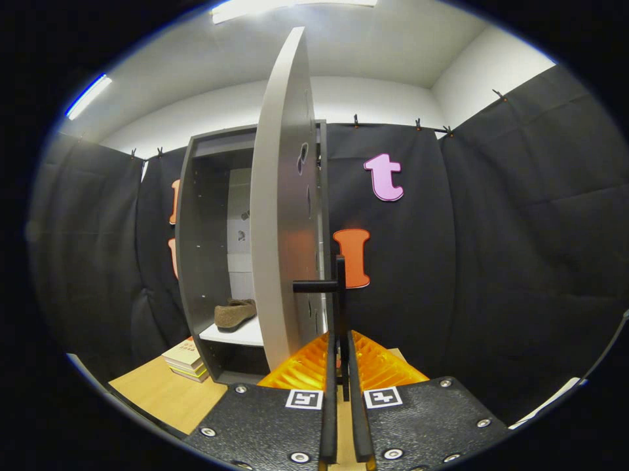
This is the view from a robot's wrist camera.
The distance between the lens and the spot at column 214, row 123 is 48 in.
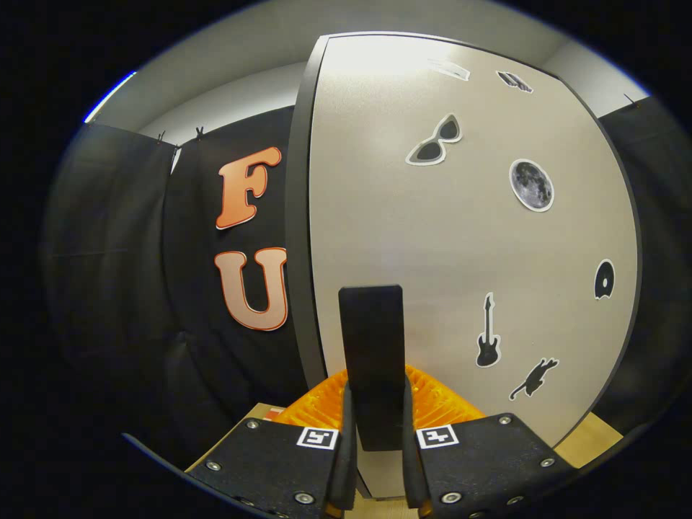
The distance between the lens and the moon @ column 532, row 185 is 5 in.
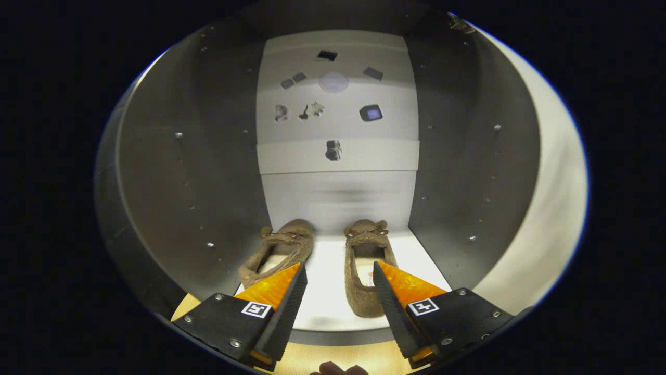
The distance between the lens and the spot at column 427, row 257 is 11 in.
